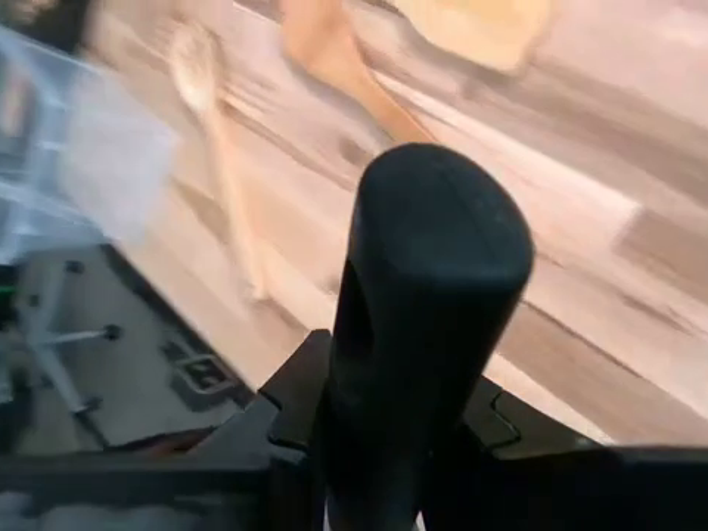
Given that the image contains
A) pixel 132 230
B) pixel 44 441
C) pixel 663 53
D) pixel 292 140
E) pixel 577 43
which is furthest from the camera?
pixel 44 441

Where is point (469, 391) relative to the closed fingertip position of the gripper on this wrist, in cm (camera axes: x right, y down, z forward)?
(1.1, -0.2, -4.7)

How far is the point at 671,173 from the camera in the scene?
0.963 ft

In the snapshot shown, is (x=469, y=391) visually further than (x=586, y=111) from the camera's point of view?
No

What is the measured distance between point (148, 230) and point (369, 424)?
54.4 cm

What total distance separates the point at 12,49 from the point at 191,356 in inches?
12.91

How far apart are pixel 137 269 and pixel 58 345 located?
6.992 feet

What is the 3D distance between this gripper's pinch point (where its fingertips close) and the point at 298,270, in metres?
0.334

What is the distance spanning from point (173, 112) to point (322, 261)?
257mm

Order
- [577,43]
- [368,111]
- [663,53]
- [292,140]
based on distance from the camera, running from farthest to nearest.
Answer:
[292,140], [368,111], [577,43], [663,53]

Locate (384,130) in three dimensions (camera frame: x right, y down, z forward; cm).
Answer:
(2.4, -10.8, 38.5)

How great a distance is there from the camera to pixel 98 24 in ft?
1.917

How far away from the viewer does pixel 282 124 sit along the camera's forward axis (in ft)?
1.445

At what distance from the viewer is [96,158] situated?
576mm

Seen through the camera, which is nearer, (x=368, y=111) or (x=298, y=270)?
(x=368, y=111)

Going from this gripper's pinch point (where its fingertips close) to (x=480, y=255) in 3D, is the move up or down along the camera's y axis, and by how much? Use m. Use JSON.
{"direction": "up", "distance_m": 0.019}

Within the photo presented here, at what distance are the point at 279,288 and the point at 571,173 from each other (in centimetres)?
26.3

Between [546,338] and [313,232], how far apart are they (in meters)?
0.208

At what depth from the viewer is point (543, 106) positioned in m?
0.328

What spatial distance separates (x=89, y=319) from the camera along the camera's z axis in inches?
83.05

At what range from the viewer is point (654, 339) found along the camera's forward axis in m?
0.302

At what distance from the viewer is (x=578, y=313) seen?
323 mm

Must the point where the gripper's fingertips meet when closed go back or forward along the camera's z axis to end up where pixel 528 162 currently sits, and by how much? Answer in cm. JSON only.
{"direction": "forward", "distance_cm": 22.5}

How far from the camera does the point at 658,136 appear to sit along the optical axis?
0.972 ft

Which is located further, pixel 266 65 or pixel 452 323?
pixel 266 65

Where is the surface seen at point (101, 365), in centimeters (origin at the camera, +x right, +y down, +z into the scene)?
(-116.7, 45.9, 212.2)

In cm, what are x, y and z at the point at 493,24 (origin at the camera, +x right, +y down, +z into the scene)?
(9.7, -16.9, 33.9)
